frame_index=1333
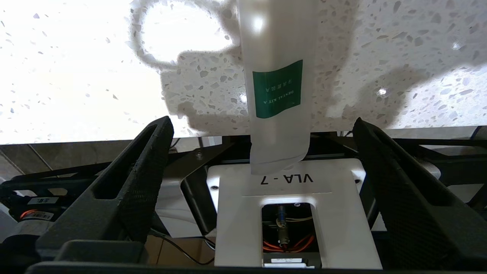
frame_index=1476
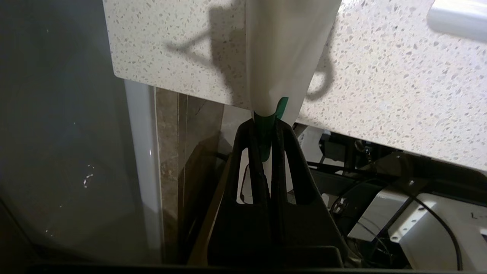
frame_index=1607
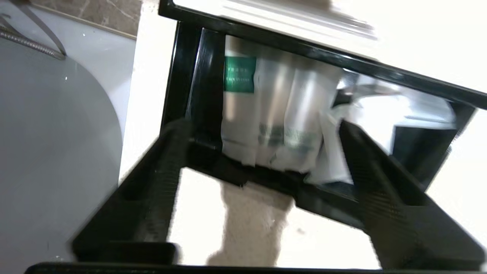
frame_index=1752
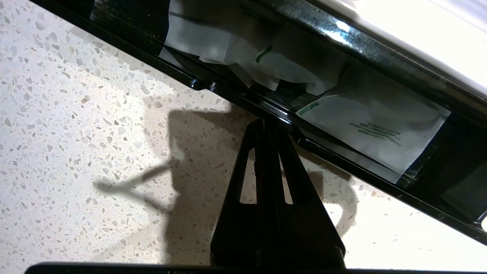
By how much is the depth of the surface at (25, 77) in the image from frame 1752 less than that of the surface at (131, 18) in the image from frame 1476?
112 mm
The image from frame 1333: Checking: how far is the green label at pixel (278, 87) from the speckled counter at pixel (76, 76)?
around 110 mm
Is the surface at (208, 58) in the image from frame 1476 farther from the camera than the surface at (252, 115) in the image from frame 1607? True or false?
true
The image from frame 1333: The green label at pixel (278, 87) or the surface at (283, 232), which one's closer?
the green label at pixel (278, 87)
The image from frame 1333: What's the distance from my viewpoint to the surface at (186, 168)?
around 312 mm
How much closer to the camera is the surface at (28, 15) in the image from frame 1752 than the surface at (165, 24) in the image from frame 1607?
87 mm
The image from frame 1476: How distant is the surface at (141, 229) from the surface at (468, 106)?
around 1094 mm
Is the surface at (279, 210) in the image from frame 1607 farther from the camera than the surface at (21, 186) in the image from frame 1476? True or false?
false
